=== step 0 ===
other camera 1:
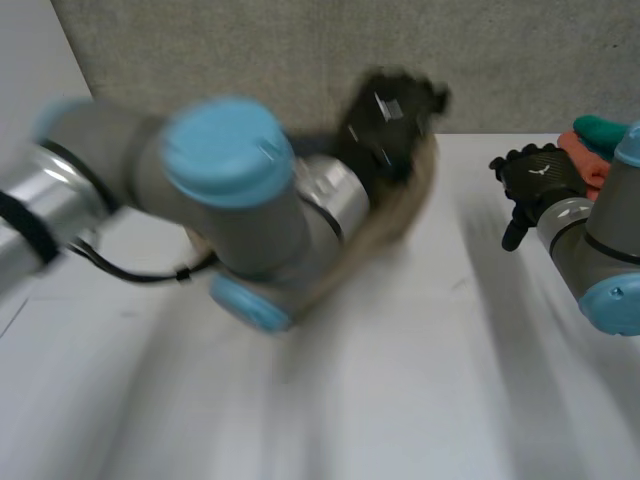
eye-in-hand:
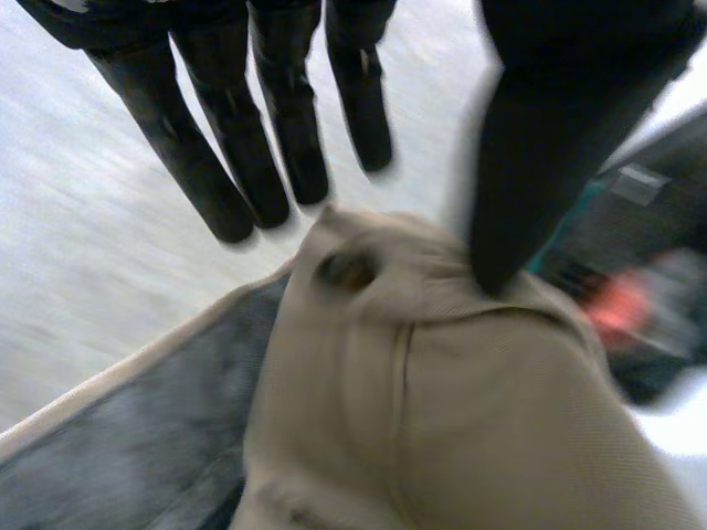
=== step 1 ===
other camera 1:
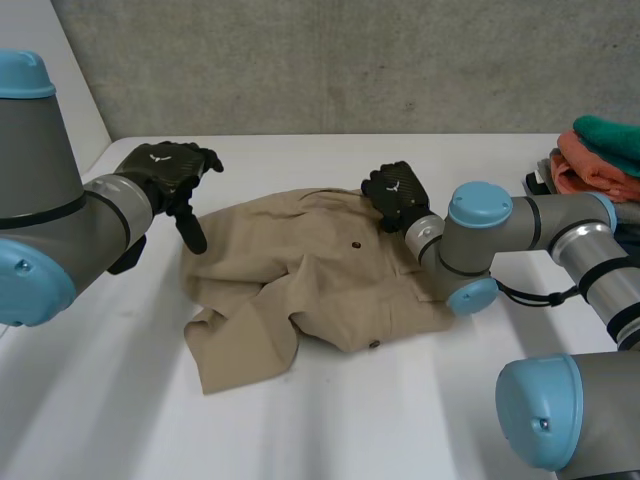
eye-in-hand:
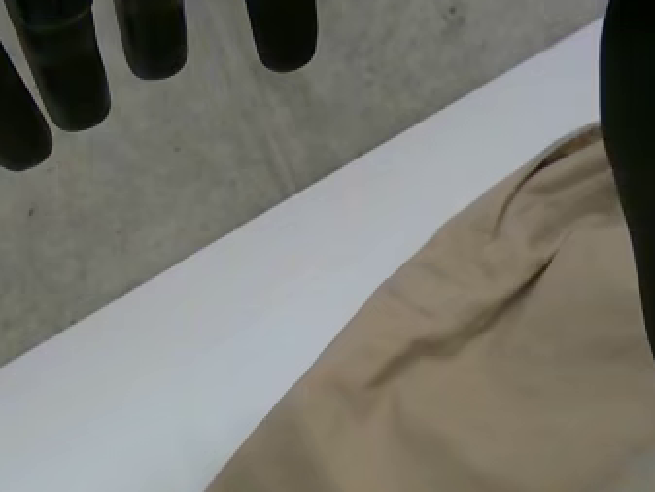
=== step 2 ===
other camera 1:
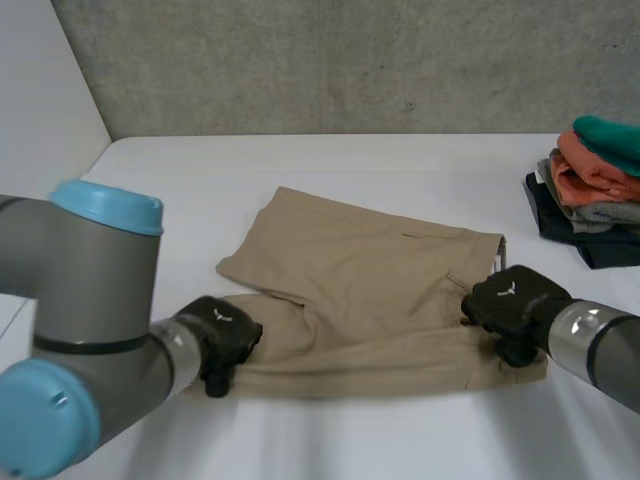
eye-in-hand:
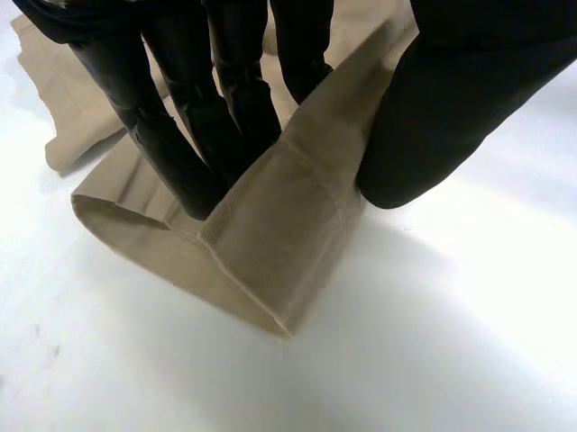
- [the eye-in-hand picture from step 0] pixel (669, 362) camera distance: 41.1 cm
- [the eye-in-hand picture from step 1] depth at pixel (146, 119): 63.8 cm
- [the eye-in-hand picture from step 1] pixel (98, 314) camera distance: 64.4 cm
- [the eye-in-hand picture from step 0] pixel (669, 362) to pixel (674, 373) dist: 1.1 cm
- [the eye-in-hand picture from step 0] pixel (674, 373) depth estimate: 40.6 cm
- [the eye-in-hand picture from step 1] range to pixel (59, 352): 61.0 cm
